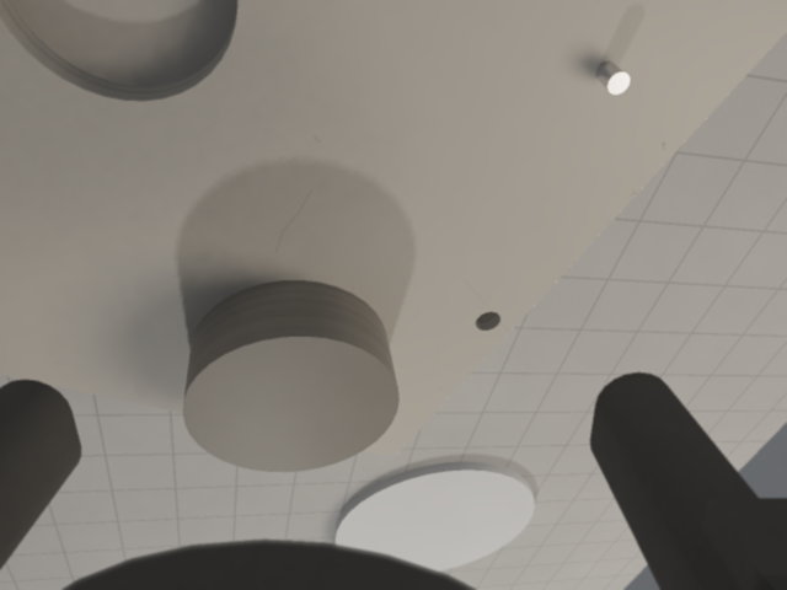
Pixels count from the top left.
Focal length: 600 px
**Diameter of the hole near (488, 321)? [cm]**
0.8

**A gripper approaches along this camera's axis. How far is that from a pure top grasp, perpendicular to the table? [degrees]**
42

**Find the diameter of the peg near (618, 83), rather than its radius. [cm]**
0.5

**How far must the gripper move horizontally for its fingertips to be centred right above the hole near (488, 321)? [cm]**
5.8

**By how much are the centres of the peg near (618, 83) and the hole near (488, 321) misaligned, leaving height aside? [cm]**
7.4

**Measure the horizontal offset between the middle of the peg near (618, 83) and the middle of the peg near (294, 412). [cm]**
10.7

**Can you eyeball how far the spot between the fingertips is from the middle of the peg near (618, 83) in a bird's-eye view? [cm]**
7.5

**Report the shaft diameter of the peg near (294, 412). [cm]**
5.5

